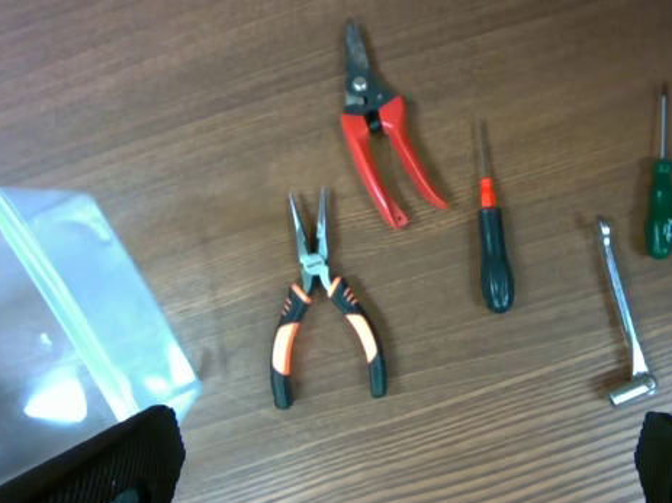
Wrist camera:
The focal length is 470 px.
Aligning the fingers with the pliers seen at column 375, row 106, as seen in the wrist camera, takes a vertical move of 2.8 cm up.
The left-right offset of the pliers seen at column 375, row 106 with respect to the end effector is 2.7 cm to the left.
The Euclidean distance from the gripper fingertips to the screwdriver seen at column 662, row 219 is 30.7 cm.
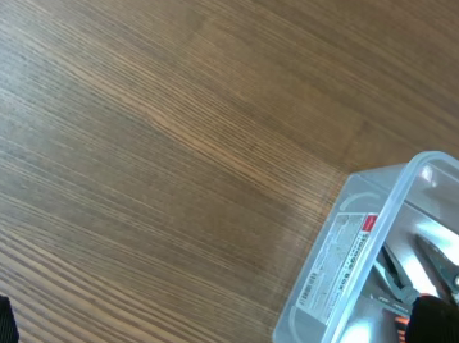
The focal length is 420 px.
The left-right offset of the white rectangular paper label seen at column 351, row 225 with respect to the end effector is 9.7 cm to the right.
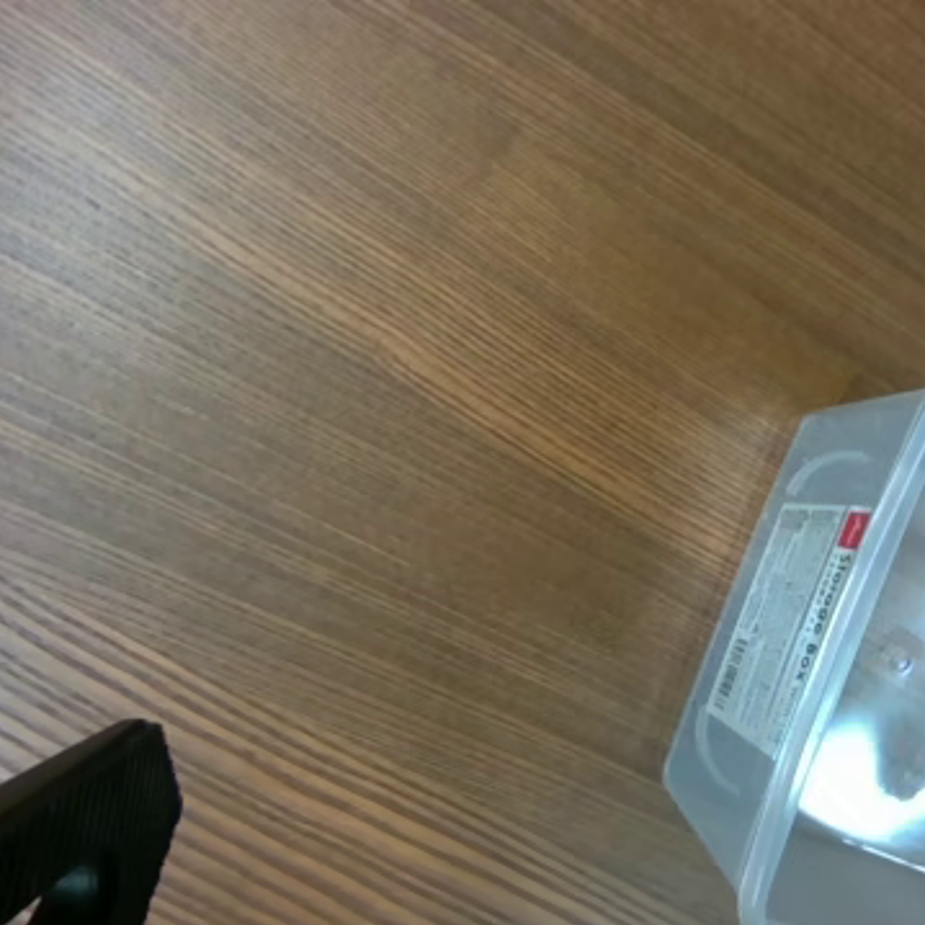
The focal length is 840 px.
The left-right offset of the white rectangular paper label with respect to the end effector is 7.4 cm to the right.
